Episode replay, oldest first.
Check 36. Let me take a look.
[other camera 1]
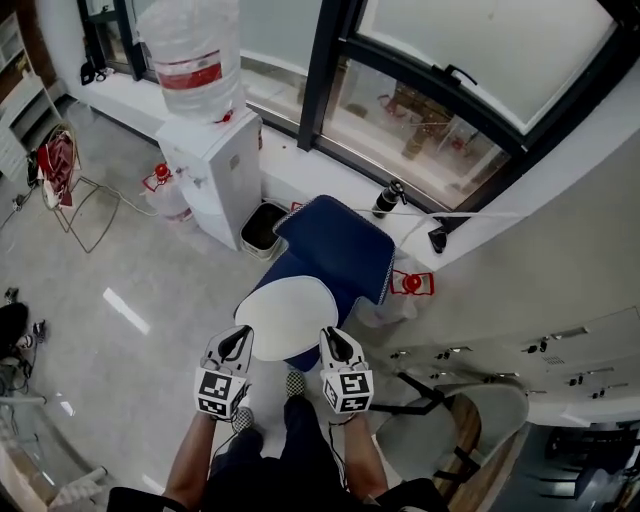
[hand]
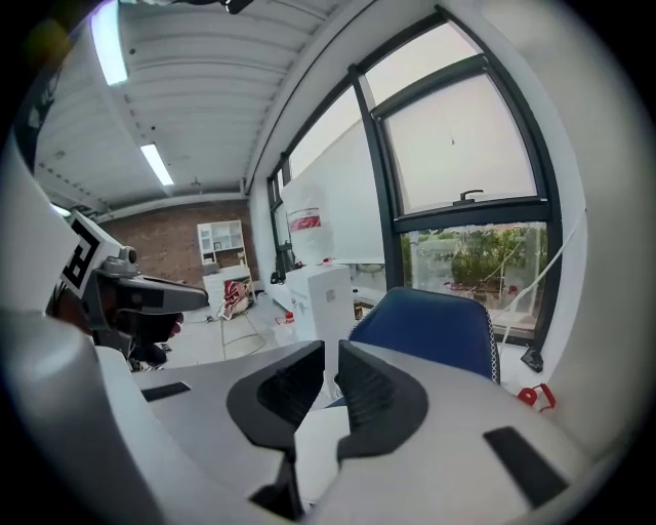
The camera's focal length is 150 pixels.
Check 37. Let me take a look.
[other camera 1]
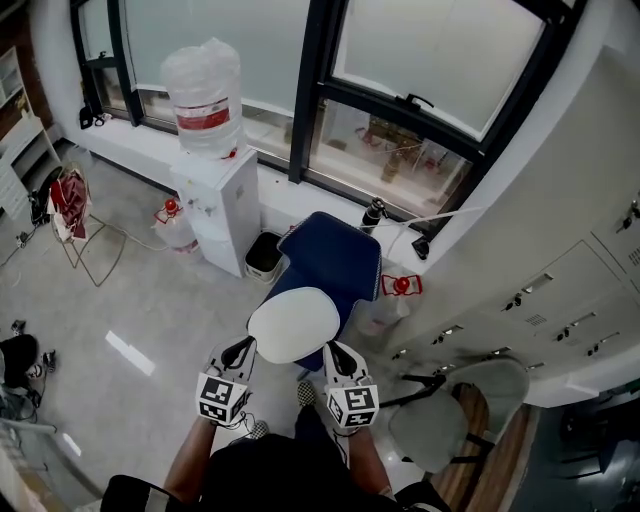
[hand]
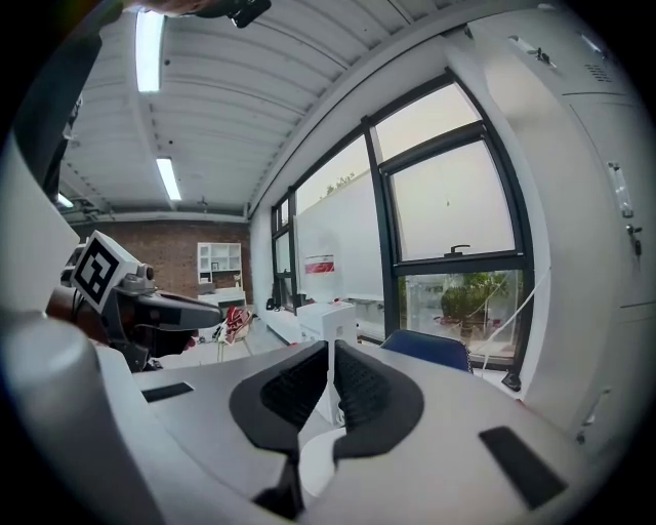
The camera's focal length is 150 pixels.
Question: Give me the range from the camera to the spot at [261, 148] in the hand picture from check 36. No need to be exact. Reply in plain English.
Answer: The camera is 7ft from the spot at [261, 148] in the hand picture from check 36.

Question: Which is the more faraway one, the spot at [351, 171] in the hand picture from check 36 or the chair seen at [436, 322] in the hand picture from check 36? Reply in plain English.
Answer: The spot at [351, 171] in the hand picture from check 36, by depth.

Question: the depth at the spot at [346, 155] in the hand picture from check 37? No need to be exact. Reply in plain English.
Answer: It's roughly 5ft from the lens.

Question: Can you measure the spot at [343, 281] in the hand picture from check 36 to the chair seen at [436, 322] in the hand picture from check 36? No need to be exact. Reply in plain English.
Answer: That's roughly 2ft.

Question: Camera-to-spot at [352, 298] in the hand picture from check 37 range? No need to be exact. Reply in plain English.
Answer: It's roughly 5ft from the lens.

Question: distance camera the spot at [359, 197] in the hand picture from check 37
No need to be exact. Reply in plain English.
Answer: Maybe 5ft.

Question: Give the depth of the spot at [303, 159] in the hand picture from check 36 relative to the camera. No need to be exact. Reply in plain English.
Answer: Depth: 6ft.

